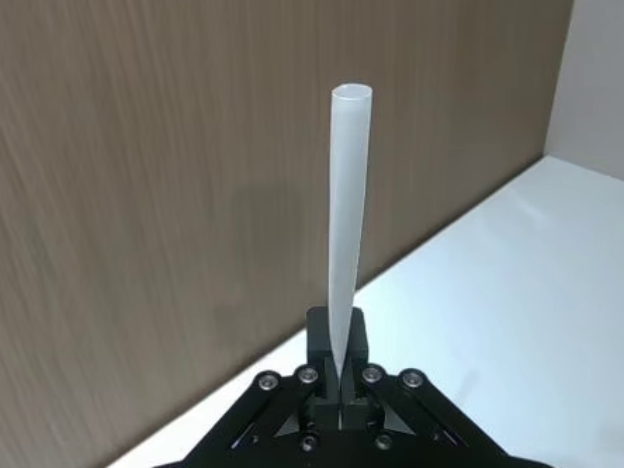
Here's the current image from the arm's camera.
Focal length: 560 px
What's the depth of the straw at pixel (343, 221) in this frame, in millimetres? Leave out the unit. 142
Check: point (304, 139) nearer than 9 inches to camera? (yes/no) No
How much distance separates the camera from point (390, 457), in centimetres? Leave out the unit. 12.2
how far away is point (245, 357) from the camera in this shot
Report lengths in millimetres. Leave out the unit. 394
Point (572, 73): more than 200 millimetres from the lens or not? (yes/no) Yes
